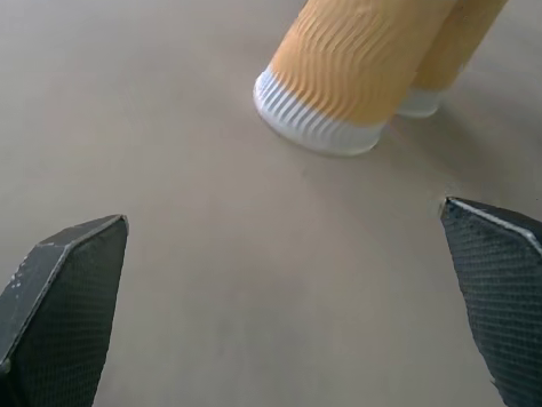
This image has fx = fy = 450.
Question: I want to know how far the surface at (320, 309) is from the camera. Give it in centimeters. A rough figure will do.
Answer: roughly 15 centimeters

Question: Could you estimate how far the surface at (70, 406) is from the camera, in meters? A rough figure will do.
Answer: roughly 0.07 meters

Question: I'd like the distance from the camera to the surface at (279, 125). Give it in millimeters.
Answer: roughly 208 millimeters

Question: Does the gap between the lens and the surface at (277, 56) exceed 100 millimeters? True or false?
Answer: true

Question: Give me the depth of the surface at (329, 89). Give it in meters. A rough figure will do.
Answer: roughly 0.20 meters

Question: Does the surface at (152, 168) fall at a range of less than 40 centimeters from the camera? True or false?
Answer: true

